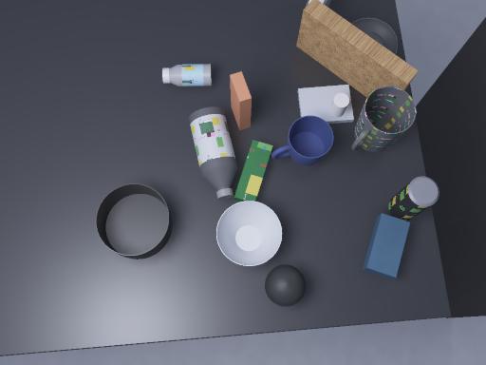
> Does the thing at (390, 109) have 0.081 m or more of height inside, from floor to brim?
yep
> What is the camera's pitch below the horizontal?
75 degrees
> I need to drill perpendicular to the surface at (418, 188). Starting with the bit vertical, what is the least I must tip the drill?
0 degrees
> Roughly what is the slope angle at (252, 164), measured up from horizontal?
0 degrees
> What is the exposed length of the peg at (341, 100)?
0.050 m
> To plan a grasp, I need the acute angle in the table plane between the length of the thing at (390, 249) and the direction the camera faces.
17 degrees
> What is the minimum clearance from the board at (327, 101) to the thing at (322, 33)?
0.007 m
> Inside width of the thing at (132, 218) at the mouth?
0.128 m
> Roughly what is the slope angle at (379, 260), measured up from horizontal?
0 degrees
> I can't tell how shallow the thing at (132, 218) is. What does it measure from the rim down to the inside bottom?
0.062 m
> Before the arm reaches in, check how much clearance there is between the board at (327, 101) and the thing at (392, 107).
0.008 m
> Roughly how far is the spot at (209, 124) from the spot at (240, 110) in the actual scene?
0.068 m
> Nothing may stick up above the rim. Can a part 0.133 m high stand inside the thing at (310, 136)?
nope
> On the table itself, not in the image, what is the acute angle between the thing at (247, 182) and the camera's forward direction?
16 degrees
